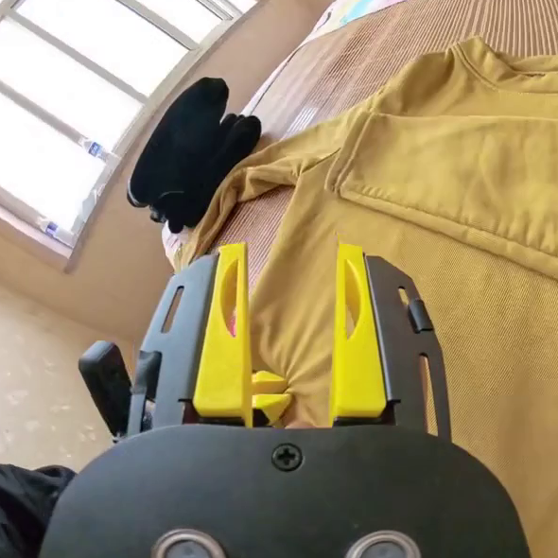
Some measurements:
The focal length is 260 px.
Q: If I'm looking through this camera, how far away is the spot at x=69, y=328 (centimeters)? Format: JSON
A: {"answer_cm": 120.5}
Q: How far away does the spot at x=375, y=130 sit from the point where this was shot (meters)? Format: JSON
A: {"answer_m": 0.274}
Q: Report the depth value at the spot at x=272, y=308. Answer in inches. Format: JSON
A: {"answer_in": 10.3}
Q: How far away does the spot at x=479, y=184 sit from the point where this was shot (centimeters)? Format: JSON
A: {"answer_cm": 17.1}
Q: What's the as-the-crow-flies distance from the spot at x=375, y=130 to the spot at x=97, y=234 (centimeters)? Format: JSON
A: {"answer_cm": 142.0}
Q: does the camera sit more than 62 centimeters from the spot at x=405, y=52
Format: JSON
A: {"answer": false}
